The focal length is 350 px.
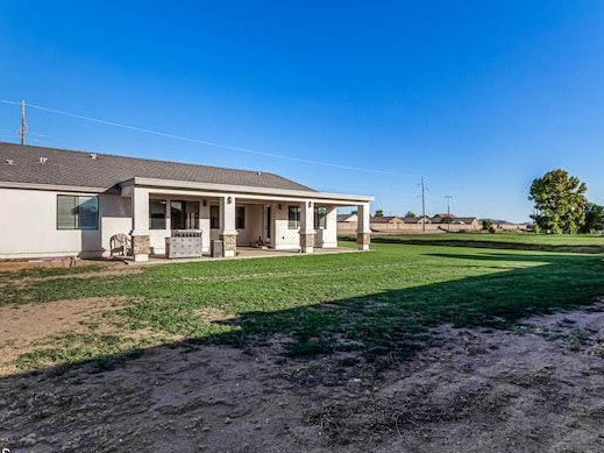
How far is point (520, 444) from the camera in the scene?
2.40m

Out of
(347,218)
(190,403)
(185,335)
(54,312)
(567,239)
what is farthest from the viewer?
(347,218)

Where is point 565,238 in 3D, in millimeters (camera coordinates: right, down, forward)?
(25446, 1149, 33547)

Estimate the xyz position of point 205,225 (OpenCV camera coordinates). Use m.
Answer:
(-5.05, -0.05, 17.99)

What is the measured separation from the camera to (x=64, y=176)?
49.3 ft

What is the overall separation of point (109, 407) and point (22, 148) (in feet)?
62.7

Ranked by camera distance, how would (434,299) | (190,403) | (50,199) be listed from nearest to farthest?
(190,403)
(434,299)
(50,199)

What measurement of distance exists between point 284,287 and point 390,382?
216 inches

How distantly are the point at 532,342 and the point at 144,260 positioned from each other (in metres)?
12.8

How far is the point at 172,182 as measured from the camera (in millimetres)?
13954

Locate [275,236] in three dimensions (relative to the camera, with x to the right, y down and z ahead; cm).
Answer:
(-155, 62, 1983)

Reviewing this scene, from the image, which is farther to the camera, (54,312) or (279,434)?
(54,312)

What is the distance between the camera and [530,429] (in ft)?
8.50

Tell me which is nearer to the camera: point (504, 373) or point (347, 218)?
point (504, 373)

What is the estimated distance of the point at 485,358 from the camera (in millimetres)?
4131

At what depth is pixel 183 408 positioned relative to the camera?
9.59 feet

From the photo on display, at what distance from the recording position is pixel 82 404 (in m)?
2.98

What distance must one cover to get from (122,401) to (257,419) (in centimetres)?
128

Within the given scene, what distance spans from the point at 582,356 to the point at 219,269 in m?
9.96

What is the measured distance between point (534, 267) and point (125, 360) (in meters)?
14.9

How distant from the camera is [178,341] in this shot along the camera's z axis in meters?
4.63

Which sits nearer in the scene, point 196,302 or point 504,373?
point 504,373

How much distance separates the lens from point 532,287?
29.7 feet
